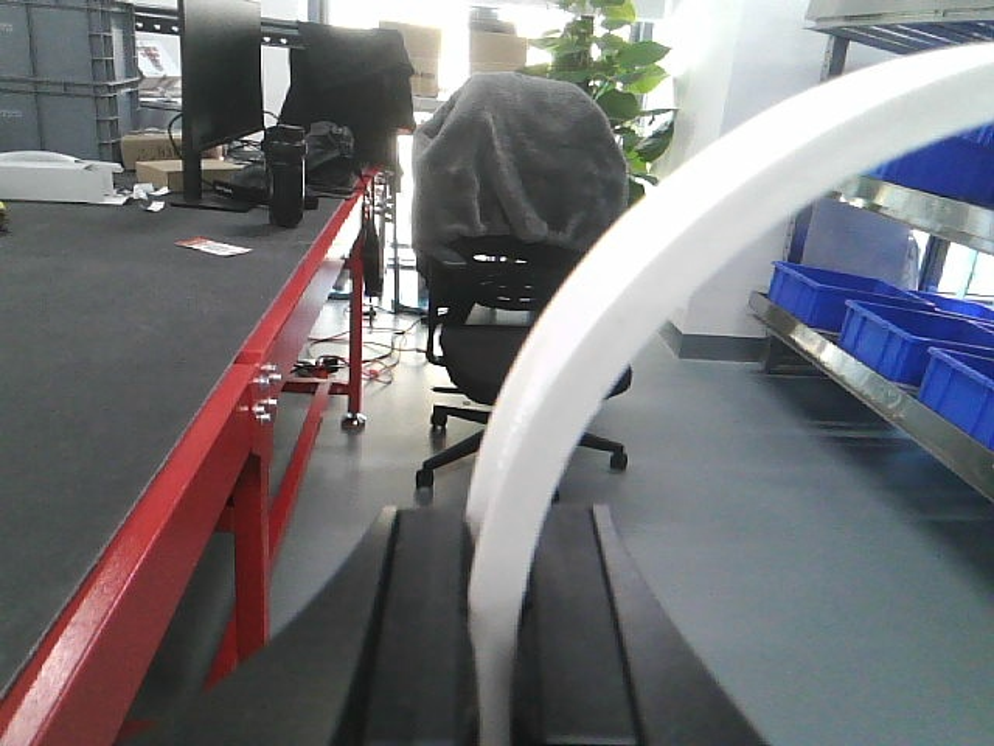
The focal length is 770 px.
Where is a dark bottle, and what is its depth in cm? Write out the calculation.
Position in the image: (284, 146)
Endpoints: (284, 125), (284, 226)
Size in the image = 226 − 125 = 101 px
Real size ≈ 20.5 cm
Distance = focal length × real size / size in the image = 770 × 20.5 / 101 = 156.3 cm
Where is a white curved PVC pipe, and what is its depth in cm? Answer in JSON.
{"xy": [886, 109], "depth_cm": 8.0}
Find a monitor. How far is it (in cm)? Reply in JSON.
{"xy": [219, 30], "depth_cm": 160.4}
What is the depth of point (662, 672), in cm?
7.5
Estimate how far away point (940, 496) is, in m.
2.269
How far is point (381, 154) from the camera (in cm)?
247.5
